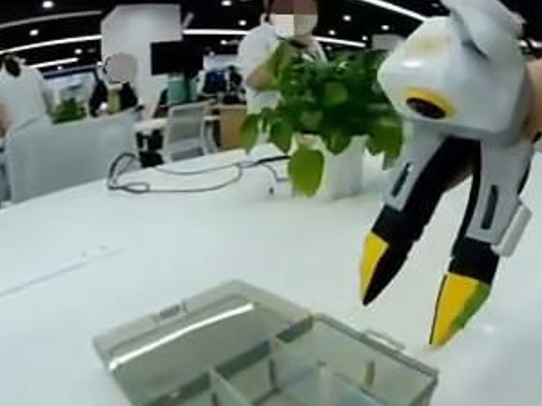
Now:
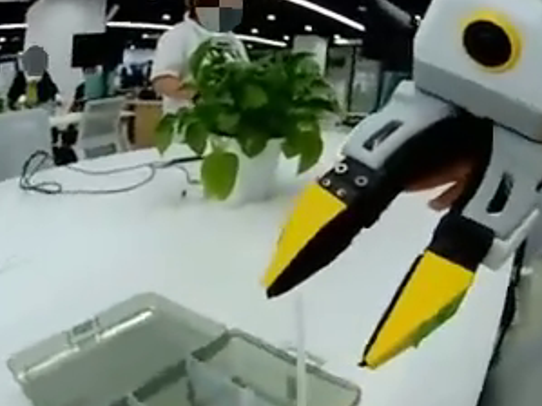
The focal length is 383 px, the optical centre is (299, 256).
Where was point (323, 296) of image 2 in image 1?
[408, 286]
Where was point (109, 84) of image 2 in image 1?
[192, 89]
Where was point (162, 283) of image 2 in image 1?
[250, 271]
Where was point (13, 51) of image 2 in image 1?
[91, 62]
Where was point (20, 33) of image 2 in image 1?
[96, 44]
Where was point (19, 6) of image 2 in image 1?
[91, 19]
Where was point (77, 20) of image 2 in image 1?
[152, 30]
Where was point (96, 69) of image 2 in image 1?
[177, 76]
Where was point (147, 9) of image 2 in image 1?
[222, 16]
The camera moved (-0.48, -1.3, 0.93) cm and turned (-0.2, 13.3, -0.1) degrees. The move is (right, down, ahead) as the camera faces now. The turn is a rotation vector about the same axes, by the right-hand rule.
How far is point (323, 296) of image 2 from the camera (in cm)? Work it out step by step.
Match in image 1: (408, 286)
Lens distortion: small
Without the rotation = (408, 286) rotated by (0.2, -13.3, 0.1) degrees = (316, 284)
Shift in y = 284 − 296 = -12 px
Pixels from centre = 284 − 256 = 28 px
Depth = (focal length × move down − pixels from centre × move ahead) ÷ shift = (383 × (-1.3) − 28 × 0.93) ÷ (-12) = (-497.9 − 26.04) ÷ (-12) = -523.94 ÷ (-12) = 43.7 cm
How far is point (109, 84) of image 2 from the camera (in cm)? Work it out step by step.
Match in image 1: (192, 89)
Lens distortion: too large to triangulate
Depth ≈ 321.5 cm
